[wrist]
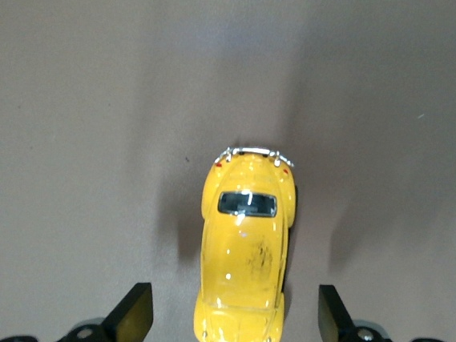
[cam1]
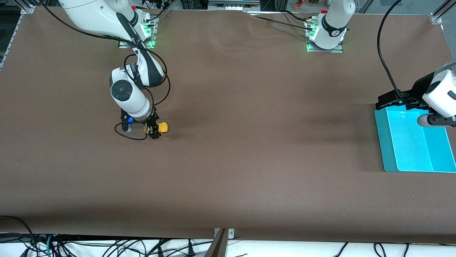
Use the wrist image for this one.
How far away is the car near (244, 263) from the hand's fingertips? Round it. About 3 centimetres straight-line.
